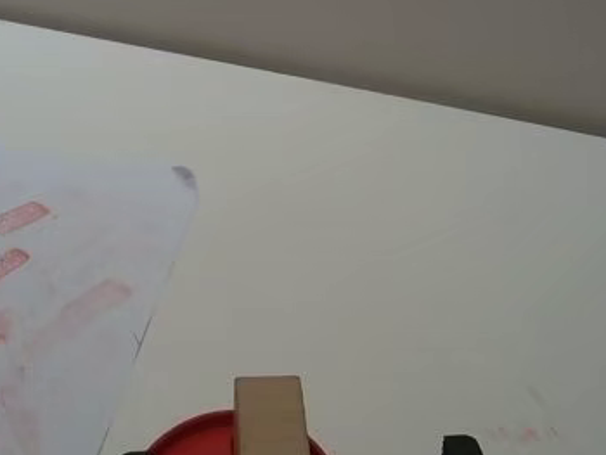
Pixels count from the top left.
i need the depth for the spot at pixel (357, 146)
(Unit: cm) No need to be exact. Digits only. 32
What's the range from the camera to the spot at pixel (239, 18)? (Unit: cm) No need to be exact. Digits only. 35
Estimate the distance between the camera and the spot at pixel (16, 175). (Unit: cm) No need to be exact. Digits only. 29
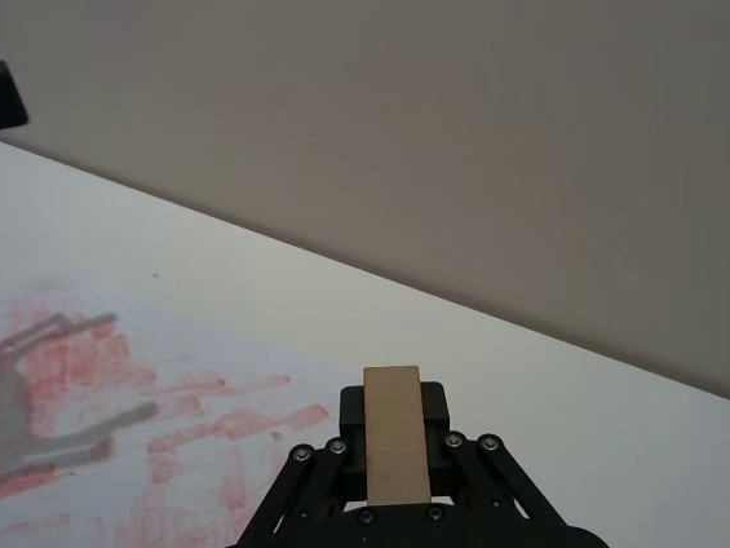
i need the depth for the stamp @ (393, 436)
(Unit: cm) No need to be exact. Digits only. 14
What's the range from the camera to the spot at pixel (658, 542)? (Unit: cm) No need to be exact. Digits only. 25
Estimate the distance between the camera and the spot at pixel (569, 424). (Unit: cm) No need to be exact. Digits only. 30
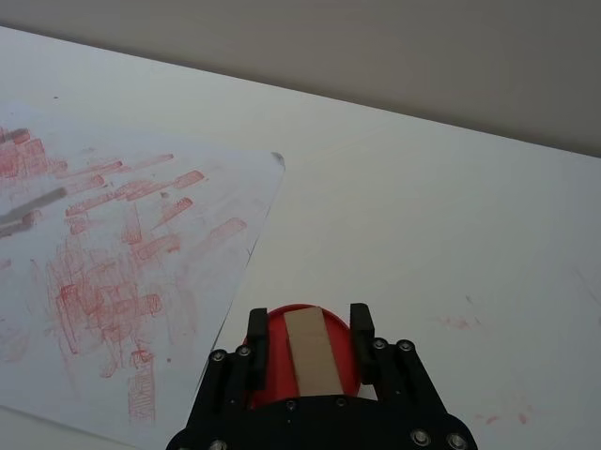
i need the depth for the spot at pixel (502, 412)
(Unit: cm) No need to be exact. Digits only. 19
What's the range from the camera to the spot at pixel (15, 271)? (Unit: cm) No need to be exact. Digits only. 22
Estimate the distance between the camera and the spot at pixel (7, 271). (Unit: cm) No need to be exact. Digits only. 22
